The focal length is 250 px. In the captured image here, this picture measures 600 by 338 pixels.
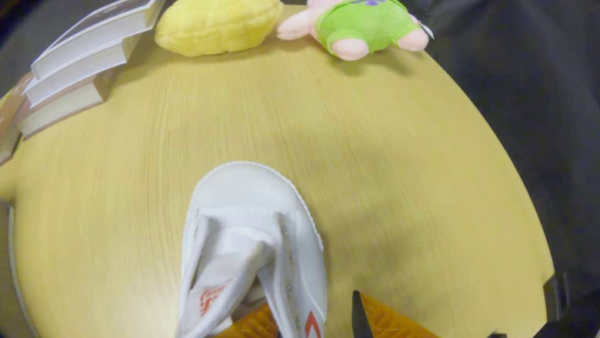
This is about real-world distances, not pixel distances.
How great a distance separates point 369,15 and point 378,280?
342mm

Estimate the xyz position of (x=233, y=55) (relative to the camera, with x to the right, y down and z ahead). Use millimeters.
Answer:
(-96, -182, 309)

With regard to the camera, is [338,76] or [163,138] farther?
[338,76]

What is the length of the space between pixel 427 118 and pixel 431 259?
0.208 m

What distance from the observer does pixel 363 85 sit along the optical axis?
308 millimetres

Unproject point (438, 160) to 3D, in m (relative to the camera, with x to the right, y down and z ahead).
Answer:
(0.155, -0.015, 0.257)

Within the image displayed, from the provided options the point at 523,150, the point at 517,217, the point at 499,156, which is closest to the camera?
the point at 517,217

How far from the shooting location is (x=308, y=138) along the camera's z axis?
0.243 m

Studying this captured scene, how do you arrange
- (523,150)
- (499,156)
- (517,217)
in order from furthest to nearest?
(523,150) > (499,156) > (517,217)

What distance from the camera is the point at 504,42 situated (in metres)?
0.500

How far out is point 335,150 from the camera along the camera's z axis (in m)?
0.240

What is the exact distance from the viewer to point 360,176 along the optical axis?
22.7 centimetres

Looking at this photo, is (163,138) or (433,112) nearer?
(163,138)

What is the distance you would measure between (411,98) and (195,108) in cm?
27.1

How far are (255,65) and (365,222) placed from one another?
0.832 ft

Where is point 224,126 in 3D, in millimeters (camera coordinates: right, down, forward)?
(-74, -49, 237)

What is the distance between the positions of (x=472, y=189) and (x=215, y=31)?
370mm

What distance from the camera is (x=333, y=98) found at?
0.924 feet

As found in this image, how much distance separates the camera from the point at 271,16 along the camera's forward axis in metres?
0.267

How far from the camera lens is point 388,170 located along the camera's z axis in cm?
23.6

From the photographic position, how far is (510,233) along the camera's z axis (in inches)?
8.59

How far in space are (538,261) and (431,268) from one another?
0.678 ft

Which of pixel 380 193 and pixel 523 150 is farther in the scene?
pixel 523 150
